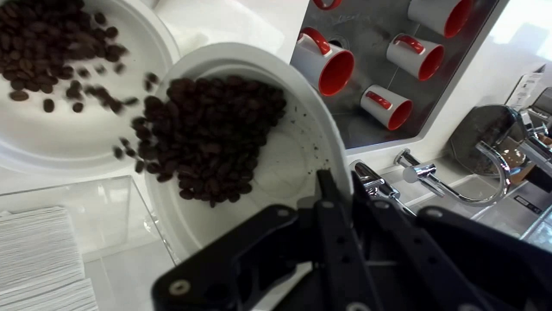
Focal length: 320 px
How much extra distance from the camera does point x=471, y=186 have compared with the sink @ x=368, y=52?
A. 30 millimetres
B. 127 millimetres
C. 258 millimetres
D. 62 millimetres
B. 127 millimetres
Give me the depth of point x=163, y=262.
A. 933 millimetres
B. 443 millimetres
B. 443 millimetres
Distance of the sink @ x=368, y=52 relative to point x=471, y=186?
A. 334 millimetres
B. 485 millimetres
B. 485 millimetres
